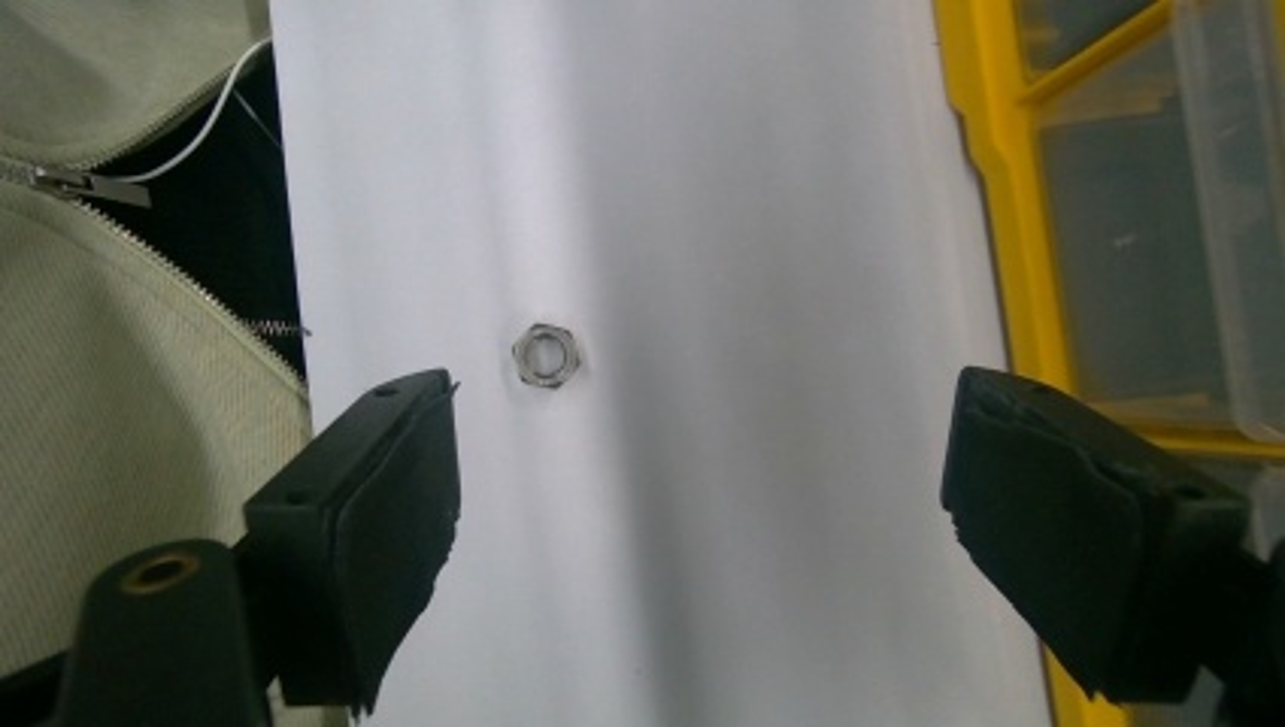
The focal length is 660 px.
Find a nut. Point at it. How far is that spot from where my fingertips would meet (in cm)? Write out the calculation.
Where the fingertips would meet: at (693, 401), depth: about 11.2 cm
Nut: at (547, 355), depth: about 23.4 cm
Ahead = object depth - fingertip depth = 23.4 - 11.2 = 12.2 cm
Right of the fingertips: about -4.2 cm
Down from the fingertips: about -0.9 cm
Total distance = sqrt(ahead^2 + right^2 + down^2) = sqrt(12.2^2 + (-4.2)^2 + (-0.9)^2) = 12.9 cm
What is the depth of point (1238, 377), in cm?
16.6
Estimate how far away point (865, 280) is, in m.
0.250
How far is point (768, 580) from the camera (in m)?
0.239
